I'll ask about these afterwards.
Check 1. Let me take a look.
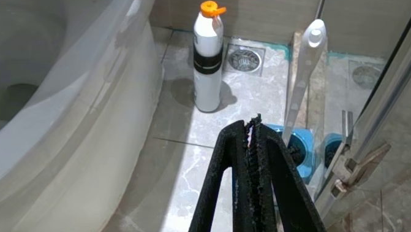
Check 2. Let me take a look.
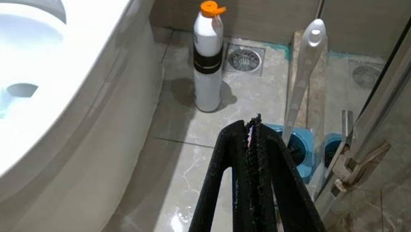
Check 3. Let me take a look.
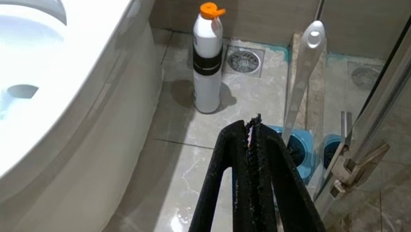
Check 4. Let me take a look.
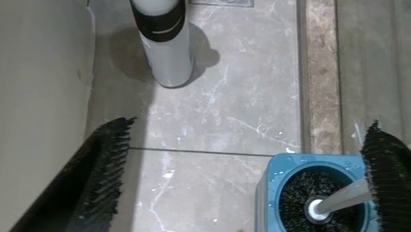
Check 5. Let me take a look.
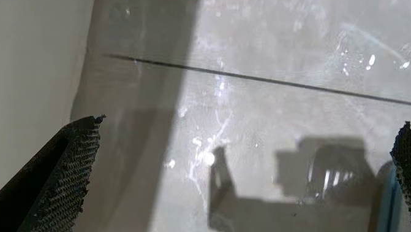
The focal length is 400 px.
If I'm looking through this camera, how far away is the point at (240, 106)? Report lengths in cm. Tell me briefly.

Around 31.4 centimetres.

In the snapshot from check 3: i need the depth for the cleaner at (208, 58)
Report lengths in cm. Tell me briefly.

Depth: 80.4 centimetres.

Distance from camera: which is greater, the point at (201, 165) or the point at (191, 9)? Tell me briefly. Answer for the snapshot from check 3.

The point at (191, 9) is the farther one.

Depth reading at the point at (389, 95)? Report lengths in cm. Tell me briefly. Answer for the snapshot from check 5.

The point at (389, 95) sits about 30.2 centimetres away.

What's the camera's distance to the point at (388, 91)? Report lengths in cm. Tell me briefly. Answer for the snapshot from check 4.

Somewhere near 54.7 centimetres.

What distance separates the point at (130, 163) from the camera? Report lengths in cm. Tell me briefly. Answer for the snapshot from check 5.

Roughly 31.7 centimetres.

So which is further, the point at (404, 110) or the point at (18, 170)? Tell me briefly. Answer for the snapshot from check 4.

Probably the point at (404, 110).

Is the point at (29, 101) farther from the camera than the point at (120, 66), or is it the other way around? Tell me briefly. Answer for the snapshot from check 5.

The point at (120, 66) is the more distant one.

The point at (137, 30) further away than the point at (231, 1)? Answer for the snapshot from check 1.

no

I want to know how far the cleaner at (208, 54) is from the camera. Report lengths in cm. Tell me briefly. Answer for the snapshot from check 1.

79.8 centimetres or so.

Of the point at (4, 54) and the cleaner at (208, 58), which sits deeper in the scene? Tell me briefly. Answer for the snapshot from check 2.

The cleaner at (208, 58) sits farther back.

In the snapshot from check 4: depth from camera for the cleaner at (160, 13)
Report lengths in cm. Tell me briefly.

41.7 centimetres, roughly.

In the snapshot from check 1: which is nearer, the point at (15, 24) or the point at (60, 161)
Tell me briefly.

That's the point at (60, 161).

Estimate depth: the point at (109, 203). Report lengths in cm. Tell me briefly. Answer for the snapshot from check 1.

Roughly 75.0 centimetres.

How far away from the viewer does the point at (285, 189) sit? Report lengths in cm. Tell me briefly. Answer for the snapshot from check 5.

30.3 centimetres or so.

